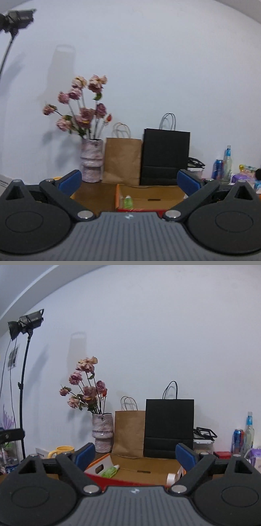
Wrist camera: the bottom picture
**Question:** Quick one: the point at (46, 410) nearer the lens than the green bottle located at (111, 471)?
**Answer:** Nope.

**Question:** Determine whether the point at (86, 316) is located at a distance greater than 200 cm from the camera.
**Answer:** Nope.

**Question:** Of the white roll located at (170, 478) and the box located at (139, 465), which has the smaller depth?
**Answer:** Looks like the white roll.

